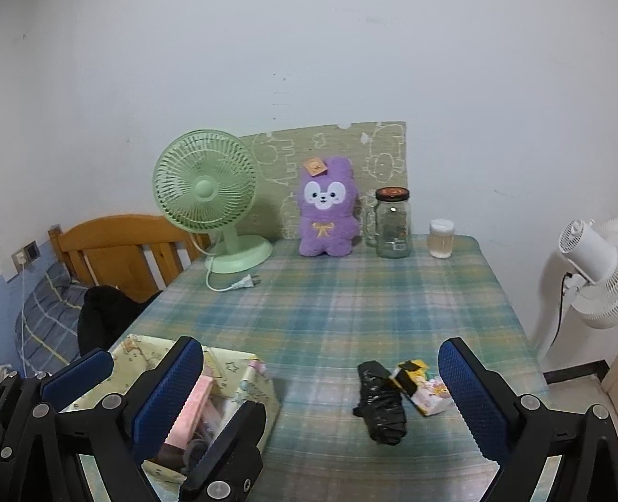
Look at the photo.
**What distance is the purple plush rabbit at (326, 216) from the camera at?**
about 0.622 m

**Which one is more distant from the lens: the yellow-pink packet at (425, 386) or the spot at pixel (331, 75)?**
the spot at pixel (331, 75)

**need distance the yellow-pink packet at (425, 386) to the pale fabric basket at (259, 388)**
about 0.176 m

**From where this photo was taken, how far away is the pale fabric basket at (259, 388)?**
about 0.266 m

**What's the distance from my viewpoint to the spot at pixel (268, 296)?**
about 0.545 m

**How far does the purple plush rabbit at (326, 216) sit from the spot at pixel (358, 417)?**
about 0.423 m

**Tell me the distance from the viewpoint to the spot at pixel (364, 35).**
about 0.511 m

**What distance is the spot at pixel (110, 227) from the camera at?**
about 0.874 m

